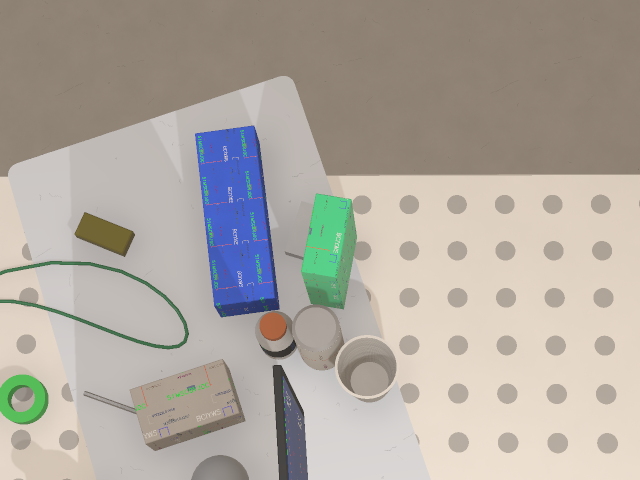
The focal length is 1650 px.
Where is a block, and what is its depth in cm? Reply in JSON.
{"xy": [104, 234], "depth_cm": 196.6}
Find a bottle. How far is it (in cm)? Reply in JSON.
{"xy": [275, 335], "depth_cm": 184.9}
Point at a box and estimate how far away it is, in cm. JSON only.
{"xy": [187, 405], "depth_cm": 185.9}
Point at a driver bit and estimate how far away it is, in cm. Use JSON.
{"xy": [109, 402], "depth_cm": 193.1}
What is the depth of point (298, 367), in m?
1.93
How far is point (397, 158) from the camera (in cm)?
293.1
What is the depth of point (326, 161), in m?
2.94
